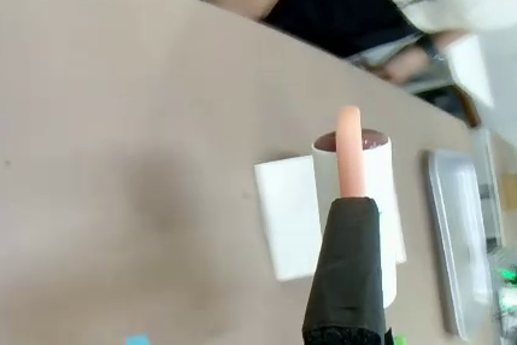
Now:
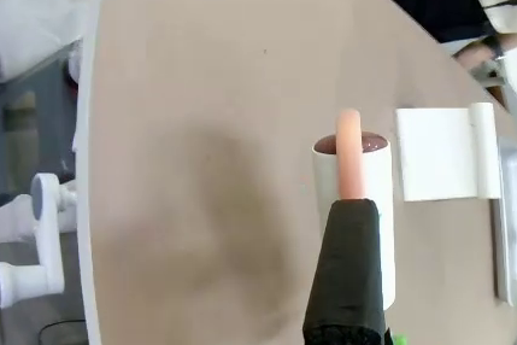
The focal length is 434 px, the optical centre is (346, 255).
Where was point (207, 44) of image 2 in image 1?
out of view
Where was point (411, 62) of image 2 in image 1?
[294, 91]
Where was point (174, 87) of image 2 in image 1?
out of view
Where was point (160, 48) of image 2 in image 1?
out of view
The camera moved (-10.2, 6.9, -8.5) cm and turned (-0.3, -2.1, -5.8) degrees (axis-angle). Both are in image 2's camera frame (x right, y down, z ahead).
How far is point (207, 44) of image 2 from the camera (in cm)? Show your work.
Match in image 1: out of view, so can't triangulate
Estimated depth ≈ 23.5 cm
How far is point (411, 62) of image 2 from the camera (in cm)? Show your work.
Match in image 1: (294, 91)
Lens distortion: too large to triangulate
Estimated depth ≈ 50.6 cm
